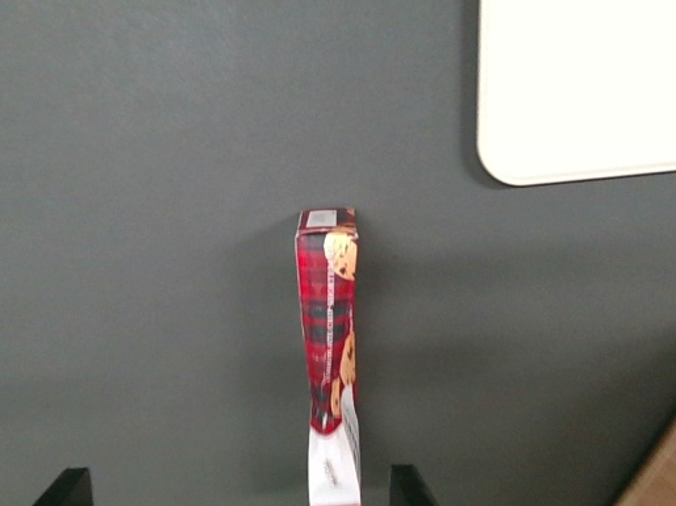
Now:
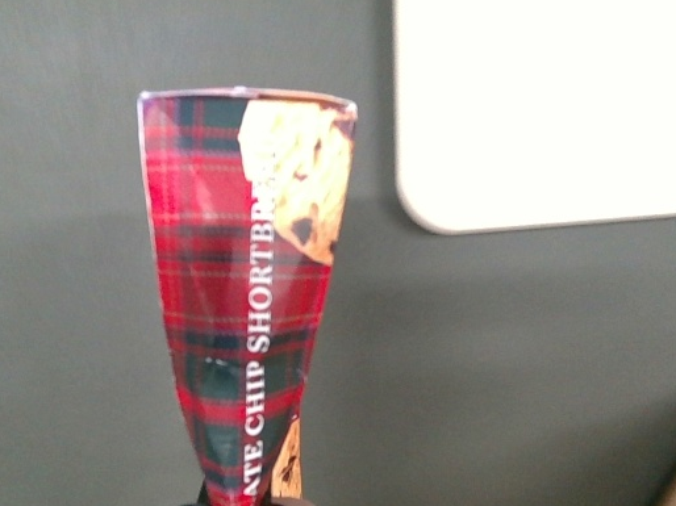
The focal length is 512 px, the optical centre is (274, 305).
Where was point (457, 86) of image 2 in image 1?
[527, 69]
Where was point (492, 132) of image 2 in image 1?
[555, 105]
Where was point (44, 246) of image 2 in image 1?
[207, 202]
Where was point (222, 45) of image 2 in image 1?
[345, 46]
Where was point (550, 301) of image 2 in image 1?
[598, 240]
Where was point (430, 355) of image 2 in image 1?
[499, 284]
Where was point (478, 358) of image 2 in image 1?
[537, 286]
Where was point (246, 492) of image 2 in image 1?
moved
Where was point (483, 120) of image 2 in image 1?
[547, 96]
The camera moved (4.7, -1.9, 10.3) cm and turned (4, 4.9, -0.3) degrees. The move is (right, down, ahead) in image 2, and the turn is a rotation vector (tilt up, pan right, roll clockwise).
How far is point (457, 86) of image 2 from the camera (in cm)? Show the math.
Same point in image 1: (527, 69)
Lens distortion: small
Corrected for the turn = (527, 69) rotated by (-4, -4.9, 0.3) degrees = (469, 120)
Parallax in y = 120 - 86 = 34 px
Pixels from centre = 120 - 305 = -185 px
Depth = (focal length × move down - pixels from centre × move ahead) / parallax = (512 × (-1.9) - (-185) × 10.3) / 34 = (-972.8 - (-1905.5)) / 34 = 932.7 / 34 = 27.4 cm
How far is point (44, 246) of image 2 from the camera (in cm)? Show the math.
Same point in image 1: (207, 202)
Lens distortion: small
Corrected for the turn = (207, 202) rotated by (-4, -4.9, 0.3) degrees = (163, 237)
Parallax in x = 163 - 44 = 119 px
Pixels from centre = 163 - 274 = -111 px
Depth = (focal length × move right - pixels from centre × move ahead) / parallax = (512 × 4.7 - (-111) × 10.3) / 119 = (2406.4 - (-1143.3)) / 119 = 3549.7 / 119 = 29.8 cm
